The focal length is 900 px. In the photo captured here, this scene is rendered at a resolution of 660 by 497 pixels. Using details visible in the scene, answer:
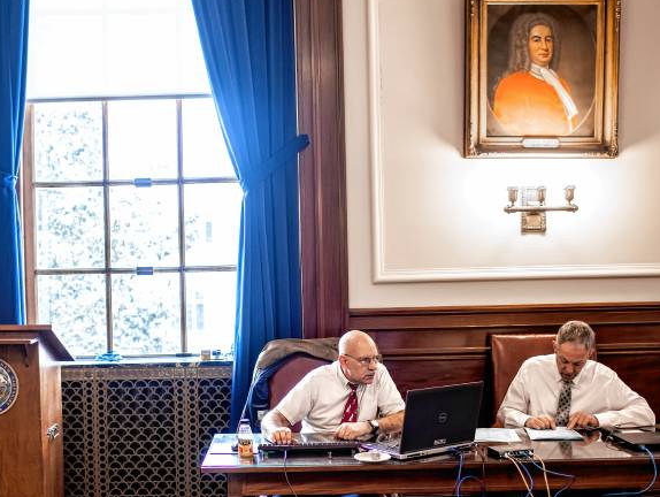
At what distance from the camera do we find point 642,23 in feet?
16.6

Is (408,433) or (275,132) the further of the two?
(275,132)

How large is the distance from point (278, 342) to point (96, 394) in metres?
1.15

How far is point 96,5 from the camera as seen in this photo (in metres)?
5.35

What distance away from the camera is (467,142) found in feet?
16.4

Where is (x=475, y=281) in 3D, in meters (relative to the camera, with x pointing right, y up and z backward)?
(0.82, -0.18, -5.05)

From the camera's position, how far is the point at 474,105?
195 inches

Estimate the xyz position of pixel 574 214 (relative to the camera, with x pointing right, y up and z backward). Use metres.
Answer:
(1.38, 0.19, -5.09)

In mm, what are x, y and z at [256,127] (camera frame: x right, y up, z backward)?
(-408, 678, -5022)

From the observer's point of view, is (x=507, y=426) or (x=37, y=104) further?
(x=37, y=104)

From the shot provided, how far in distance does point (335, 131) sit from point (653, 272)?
196 cm

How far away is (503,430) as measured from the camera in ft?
12.9

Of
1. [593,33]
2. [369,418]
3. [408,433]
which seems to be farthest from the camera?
[593,33]

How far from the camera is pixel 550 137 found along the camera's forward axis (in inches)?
198

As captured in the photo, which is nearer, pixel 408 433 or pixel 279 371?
pixel 408 433

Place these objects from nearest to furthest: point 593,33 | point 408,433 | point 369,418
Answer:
point 408,433 → point 369,418 → point 593,33

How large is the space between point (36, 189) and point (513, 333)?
9.51 ft

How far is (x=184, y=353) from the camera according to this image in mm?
5324

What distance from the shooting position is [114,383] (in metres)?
5.06

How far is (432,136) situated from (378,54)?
1.79 ft

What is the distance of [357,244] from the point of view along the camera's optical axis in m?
5.04

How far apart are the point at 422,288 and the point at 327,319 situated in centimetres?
56

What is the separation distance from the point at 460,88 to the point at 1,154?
2590 mm
